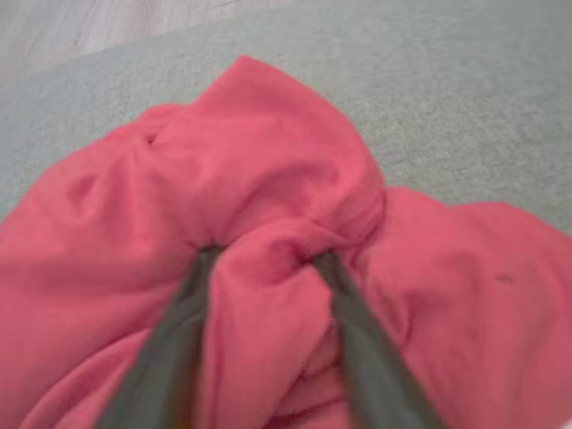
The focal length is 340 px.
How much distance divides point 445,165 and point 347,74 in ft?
0.22

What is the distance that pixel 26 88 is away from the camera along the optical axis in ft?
0.66

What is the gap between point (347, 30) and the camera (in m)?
0.18

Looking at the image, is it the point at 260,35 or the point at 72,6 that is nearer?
the point at 260,35

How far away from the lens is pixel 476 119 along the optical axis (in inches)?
5.49

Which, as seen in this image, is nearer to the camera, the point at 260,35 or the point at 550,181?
the point at 550,181

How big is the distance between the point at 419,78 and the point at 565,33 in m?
0.07

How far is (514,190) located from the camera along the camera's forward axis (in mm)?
121

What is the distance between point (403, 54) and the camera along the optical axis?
16.6 centimetres

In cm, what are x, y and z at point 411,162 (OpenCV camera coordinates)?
(4.8, -2.0, 13.3)

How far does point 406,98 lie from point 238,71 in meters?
0.08

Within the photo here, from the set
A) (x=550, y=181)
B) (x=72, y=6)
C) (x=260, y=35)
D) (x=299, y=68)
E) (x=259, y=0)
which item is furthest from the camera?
(x=72, y=6)

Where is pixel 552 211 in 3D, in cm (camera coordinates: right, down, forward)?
(8.9, -0.1, 11.6)

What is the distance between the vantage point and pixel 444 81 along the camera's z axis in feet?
0.50

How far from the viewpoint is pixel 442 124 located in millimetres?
140

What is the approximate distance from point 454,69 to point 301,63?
71 mm

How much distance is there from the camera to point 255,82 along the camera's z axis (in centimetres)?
11.7

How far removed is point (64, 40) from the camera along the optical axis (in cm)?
91.7

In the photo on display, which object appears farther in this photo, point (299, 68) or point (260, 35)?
point (260, 35)

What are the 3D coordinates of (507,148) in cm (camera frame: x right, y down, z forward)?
(8.2, -2.5, 13.1)

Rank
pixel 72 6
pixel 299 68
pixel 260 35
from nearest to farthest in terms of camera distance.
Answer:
pixel 299 68 → pixel 260 35 → pixel 72 6

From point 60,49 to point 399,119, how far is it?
3.556 ft

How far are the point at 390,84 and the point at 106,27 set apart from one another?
1.05 metres
